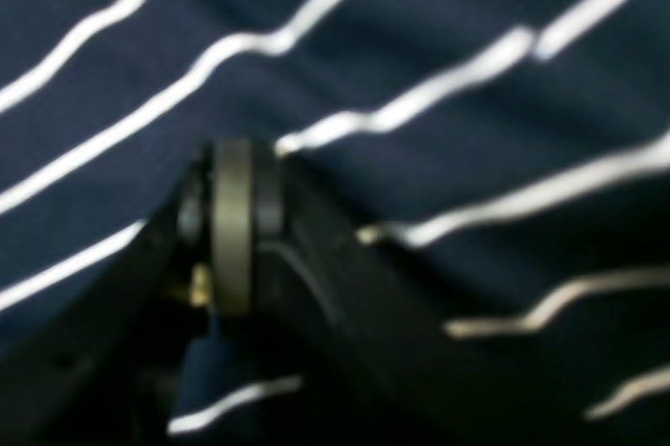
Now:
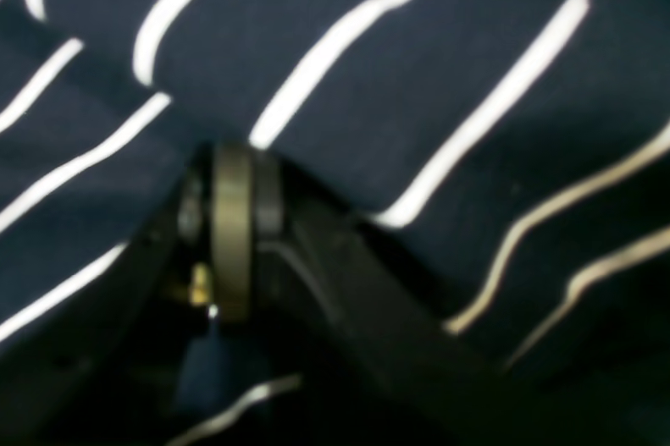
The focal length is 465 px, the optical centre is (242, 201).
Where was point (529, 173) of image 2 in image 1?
moved
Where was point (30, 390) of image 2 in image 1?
on the gripper
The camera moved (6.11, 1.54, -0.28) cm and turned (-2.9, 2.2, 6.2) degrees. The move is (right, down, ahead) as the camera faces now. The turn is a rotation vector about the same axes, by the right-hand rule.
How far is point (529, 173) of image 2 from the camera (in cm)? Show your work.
In image 1: it moved, so can't triangulate
Depth by eye ≈ 8.7 cm
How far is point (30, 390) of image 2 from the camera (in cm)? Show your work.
In image 1: it moves with the camera, so can't triangulate
Depth by eye ≈ 5.3 cm
